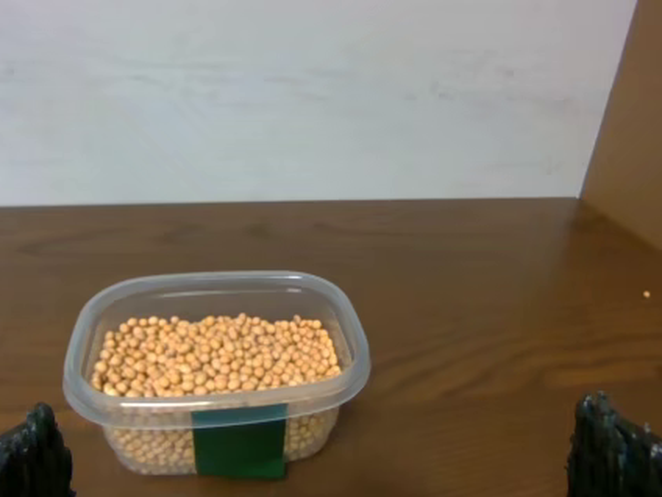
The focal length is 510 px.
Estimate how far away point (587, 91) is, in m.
0.623
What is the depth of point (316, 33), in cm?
53.2
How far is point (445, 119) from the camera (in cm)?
60.7
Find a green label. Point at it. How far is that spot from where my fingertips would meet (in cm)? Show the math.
Where the fingertips would meet: at (308, 465), depth ≈ 9.5 cm
Green label: at (239, 447), depth ≈ 25.7 cm
Ahead = object depth − fingertip depth = 25.7 − 9.5 = 16.2 cm
Right of the fingertips ≈ -3.5 cm
Down from the fingertips ≈ 5.1 cm
Distance = √(ahead² + right² + down²) = √(16.2² + (-3.5)² + 5.1²) = 17.3 cm
